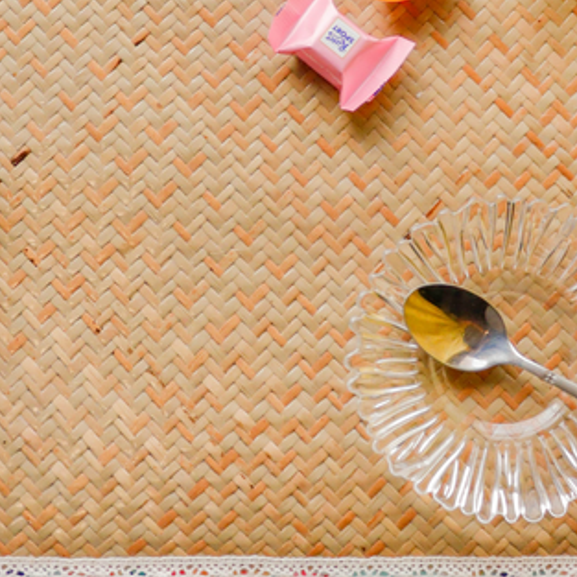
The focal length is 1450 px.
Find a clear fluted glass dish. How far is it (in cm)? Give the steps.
Location: (507, 408)
Edge pixels: (447, 509), (572, 207)
Span in the image = √((572 − 447)² + (509 − 207)²) = 327 px
Real span ≈ 13.8 cm
Distance = focal length × real span / span in the image = 1450 × 13.8 / 327 = 61.2 cm
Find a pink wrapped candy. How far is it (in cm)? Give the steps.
Location: (336, 43)
Edge pixels: (286, 2), (386, 83)
Span in the image = √((386 − 286)² + (83 − 2)²) = 129 px
Real span ≈ 5.5 cm
Distance = focal length × real span / span in the image = 1450 × 5.5 / 129 = 61.8 cm
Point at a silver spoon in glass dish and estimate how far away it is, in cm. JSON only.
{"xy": [493, 351], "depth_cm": 60.3}
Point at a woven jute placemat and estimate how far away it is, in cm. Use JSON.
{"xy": [82, 148], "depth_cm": 62.1}
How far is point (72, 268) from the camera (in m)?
0.616
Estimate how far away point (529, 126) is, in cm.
62.5
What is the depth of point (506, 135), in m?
0.625
